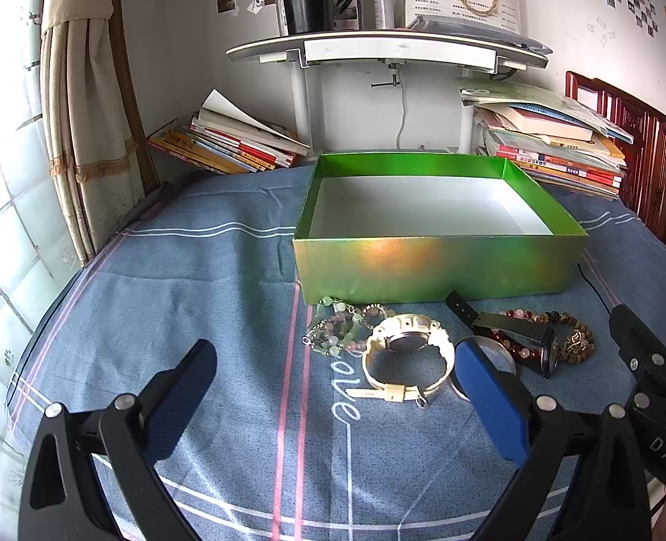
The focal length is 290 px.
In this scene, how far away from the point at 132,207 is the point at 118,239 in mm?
76

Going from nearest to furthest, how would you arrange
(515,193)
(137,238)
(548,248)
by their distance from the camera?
(548,248), (515,193), (137,238)

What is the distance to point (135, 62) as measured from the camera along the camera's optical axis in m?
0.35

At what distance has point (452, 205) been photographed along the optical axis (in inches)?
14.69

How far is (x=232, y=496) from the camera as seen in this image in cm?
13.6

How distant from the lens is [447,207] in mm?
370

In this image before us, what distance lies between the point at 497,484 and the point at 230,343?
231 millimetres

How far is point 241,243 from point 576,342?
367 millimetres

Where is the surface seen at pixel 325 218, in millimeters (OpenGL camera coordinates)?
(-9, 64, -360)

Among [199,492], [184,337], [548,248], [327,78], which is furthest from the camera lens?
[327,78]

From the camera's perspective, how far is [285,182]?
18.36 inches

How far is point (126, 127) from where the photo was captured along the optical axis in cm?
36.1

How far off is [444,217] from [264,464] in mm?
332

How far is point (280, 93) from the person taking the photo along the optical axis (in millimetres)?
544

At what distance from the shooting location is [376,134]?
1.979 feet

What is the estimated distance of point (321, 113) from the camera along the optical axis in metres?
0.58

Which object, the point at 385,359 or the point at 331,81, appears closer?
the point at 385,359

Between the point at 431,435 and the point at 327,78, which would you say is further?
the point at 327,78

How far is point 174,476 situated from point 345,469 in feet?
0.39

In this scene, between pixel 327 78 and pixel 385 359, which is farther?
pixel 327 78

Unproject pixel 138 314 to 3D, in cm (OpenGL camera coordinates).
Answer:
(-21.2, -5.0, -26.5)

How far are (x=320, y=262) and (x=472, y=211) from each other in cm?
25.0

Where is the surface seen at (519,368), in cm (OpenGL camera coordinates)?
(14.8, -8.0, -18.9)
